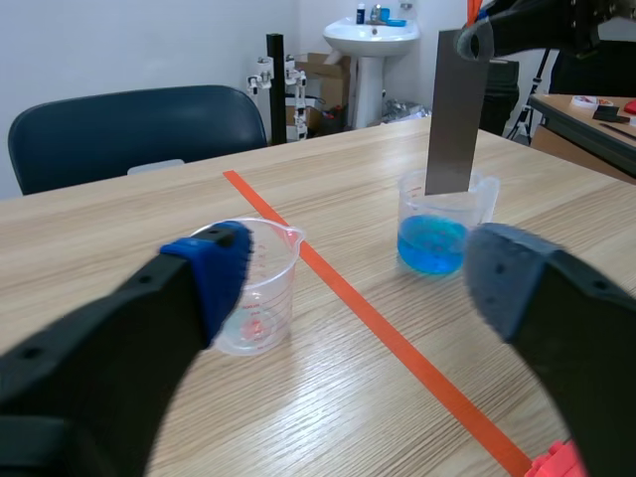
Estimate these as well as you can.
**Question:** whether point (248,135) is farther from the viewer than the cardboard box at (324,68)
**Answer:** no

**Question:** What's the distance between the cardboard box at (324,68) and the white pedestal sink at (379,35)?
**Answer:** 39.8 cm

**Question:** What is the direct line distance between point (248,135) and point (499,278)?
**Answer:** 74.2 cm

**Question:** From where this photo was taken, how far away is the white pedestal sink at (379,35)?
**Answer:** 238.9 cm

